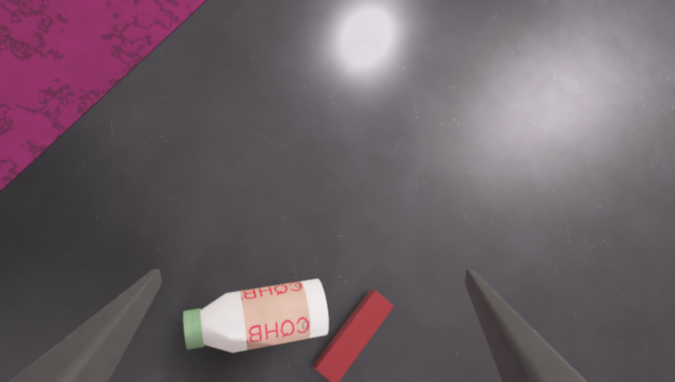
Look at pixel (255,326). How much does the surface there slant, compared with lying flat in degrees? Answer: 15°
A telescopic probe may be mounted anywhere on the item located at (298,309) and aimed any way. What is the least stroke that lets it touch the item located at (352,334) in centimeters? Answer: 1.2 cm
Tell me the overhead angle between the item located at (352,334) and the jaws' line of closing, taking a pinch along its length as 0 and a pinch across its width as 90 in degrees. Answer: 51°
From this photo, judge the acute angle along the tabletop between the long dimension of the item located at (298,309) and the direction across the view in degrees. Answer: 10°
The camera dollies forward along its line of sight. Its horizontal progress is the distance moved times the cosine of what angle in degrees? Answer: 71°
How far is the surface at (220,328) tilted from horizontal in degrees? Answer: 27°
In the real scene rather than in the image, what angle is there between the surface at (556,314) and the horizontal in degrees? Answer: 0°
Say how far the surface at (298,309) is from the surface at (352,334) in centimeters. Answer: 6.3 cm
